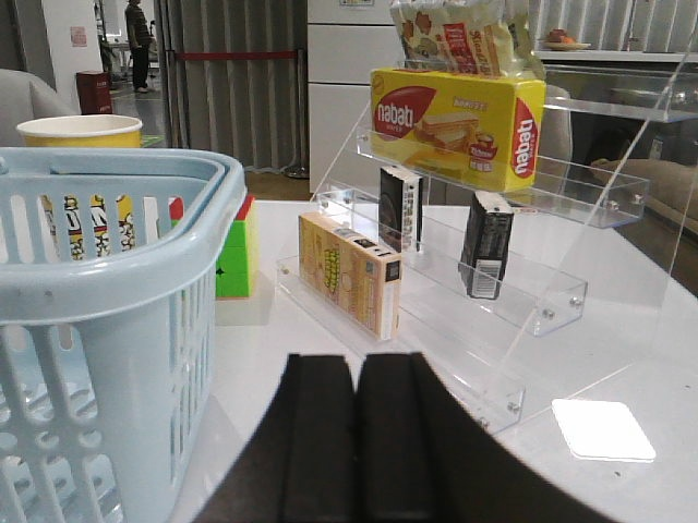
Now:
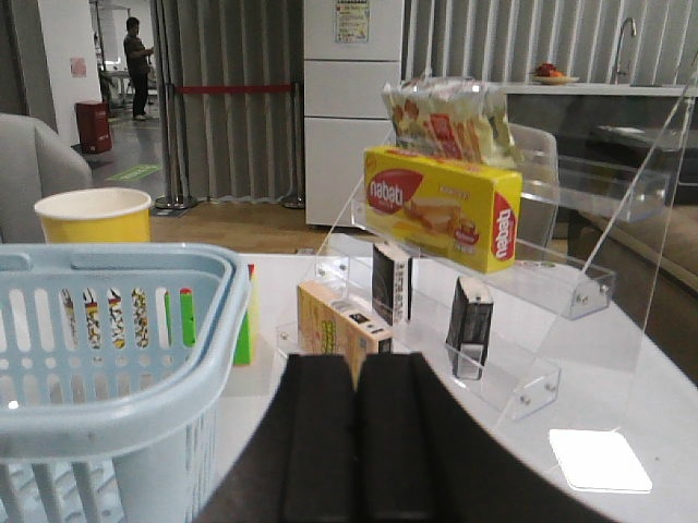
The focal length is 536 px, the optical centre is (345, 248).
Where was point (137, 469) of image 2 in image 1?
[113, 352]
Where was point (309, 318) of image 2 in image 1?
[311, 249]
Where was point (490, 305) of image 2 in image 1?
[510, 216]
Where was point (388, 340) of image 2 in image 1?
[397, 263]
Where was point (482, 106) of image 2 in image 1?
[502, 10]
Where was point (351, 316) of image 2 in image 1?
[356, 241]
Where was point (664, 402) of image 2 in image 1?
[690, 337]
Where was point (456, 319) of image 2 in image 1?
[472, 234]
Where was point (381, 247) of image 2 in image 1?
[389, 169]
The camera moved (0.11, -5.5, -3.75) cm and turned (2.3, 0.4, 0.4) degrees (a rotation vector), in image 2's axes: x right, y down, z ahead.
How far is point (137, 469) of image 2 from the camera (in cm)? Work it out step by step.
Same point in image 1: (113, 352)
Lens distortion: small
With the camera's turn undone = (113, 352) rotated by (-2.3, -0.4, -0.4) degrees = (107, 377)
Disparity in y = 377 - 469 = -92 px
Pixels from centre = 377 - 248 = 129 px
Depth = (focal length * move down - pixels from centre * move ahead) / disparity = (536 * (-5.5) - 129 * (-3.75)) / (-92) = (-2948 - (-483.75)) / (-92) = -2464.25 / (-92) = 26.8 cm
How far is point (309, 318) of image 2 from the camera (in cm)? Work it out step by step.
Same point in image 1: (311, 249)
Lens distortion: small
With the camera's turn undone = (311, 249) rotated by (-2.3, -0.4, -0.4) degrees = (307, 271)
Disparity in y = 271 - 318 = -47 px
Pixels from centre = 271 - 248 = 23 px
Depth = (focal length * move down - pixels from centre * move ahead) / disparity = (536 * (-5.5) - 23 * (-3.75)) / (-47) = (-2948 - (-86.25)) / (-47) = -2861.75 / (-47) = 60.9 cm
